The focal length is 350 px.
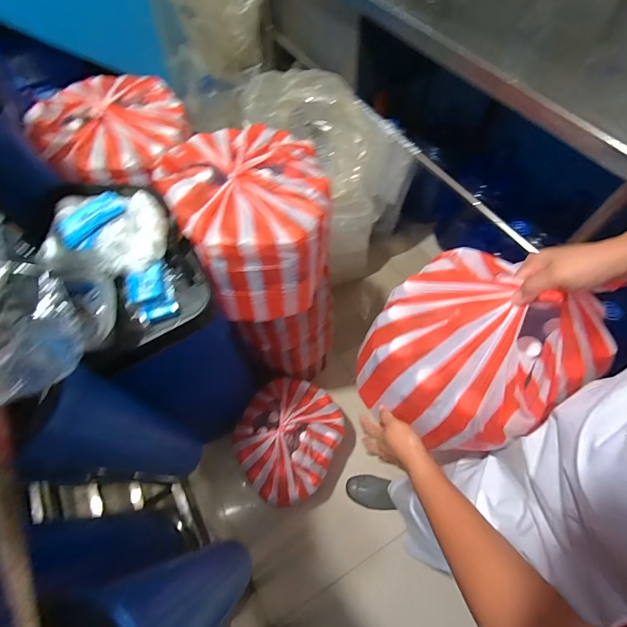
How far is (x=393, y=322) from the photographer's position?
514mm

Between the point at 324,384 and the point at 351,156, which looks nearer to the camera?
the point at 351,156

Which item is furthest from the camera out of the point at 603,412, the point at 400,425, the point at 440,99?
the point at 440,99

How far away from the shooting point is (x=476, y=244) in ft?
4.01

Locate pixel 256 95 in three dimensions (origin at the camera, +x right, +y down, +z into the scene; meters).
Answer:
(-0.194, -0.743, 1.176)

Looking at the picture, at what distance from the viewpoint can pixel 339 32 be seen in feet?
3.32

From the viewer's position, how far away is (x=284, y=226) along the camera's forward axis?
58.0 cm

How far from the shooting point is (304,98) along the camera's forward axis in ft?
3.80

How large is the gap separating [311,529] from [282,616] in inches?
9.00

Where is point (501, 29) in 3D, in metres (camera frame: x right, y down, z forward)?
(0.440, -0.666, 0.810)

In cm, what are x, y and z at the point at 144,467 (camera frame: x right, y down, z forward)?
(-28.8, 26.2, 58.7)

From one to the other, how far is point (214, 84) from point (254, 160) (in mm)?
1157

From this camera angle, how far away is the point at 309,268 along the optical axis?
0.65 meters

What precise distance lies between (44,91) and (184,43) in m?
0.80

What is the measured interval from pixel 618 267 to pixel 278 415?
0.89m

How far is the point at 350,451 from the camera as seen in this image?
120.0 cm

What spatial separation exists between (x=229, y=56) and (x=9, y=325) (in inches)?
61.02

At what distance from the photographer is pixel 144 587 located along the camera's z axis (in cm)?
33.3

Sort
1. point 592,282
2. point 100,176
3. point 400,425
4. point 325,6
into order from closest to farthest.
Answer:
1. point 592,282
2. point 400,425
3. point 100,176
4. point 325,6

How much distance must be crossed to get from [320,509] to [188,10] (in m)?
1.83

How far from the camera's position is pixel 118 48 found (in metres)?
1.34

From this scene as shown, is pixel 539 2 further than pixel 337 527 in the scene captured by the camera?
No

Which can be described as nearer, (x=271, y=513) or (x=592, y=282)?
(x=592, y=282)
